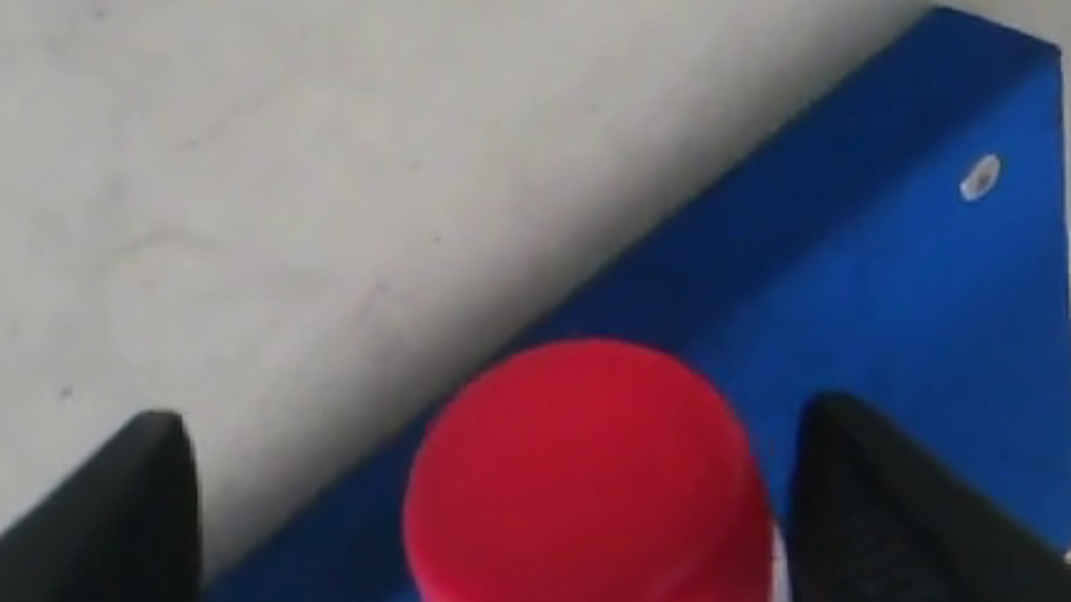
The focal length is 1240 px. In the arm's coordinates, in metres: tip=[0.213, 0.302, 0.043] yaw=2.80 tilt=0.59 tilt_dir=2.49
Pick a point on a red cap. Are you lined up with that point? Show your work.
Red cap: at (583, 529)
Where the gripper would land: (518, 509)
Error right in the image ≈ -0.003 m
Error up in the image ≈ 0.012 m
Image right, in the arm's axes = (cos(yaw), sin(yaw)) = (cos(2.80), sin(2.80)) = (-0.942, 0.335)
Image up, in the arm's axes = (-sin(yaw), cos(yaw)) = (-0.335, -0.942)
Move = error right × image right + error up × image up = -0.003 × (-0.942, 0.335) + 0.012 × (-0.335, -0.942) = (-0.001, -0.012) m
Target = tip + move = (0.213, 0.302) + (-0.001, -0.012) = (0.212, 0.290) m
Length of the move = √((-0.001)² + (-0.012)²) = 0.012 m
Lined up (within 0.02 m)? 0.012 < 0.02, so yes
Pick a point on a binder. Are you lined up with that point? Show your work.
Binder: at (912, 264)
Where the gripper would land: (518, 509)
Error right in the image ≈ 0.087 m
Error up in the image ≈ -0.016 m, ignoring height (the point only appears above the landing spot because of the viewpoint)
Image right, in the arm's axes = (cos(yaw), sin(yaw)) = (cos(2.80), sin(2.80)) = (-0.942, 0.335)
Image up, in the arm's axes = (-sin(yaw), cos(yaw)) = (-0.335, -0.942)
Move = error right × image right + error up × image up = 0.087 × (-0.942, 0.335) + (-0.016) × (-0.335, -0.942) = (-0.077, 0.044) m
Target = tip + move = (0.213, 0.302) + (-0.077, 0.044) = (0.136, 0.346) m
Length of the move = √((-0.077)² + 0.044²) = 0.089 m
Lined up (within 0.02 m)? 0.089 ≥ 0.02, so no
